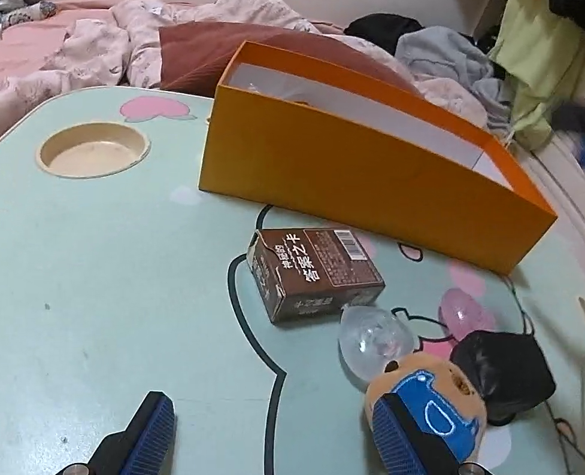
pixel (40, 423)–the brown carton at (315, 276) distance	12.6cm
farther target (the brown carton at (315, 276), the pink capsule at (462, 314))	the pink capsule
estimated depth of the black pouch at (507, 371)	14.5cm
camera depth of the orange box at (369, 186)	20.9cm
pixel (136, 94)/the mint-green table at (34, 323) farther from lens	pixel (136, 94)
